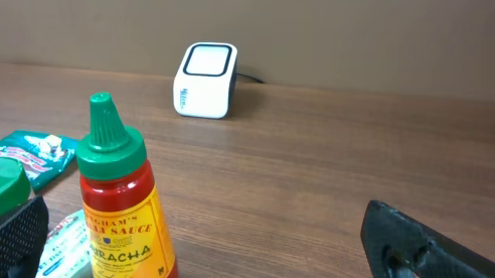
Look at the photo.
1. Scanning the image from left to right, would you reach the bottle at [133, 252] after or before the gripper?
before
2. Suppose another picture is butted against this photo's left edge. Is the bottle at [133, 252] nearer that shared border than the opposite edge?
yes
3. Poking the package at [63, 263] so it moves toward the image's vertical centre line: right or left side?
left
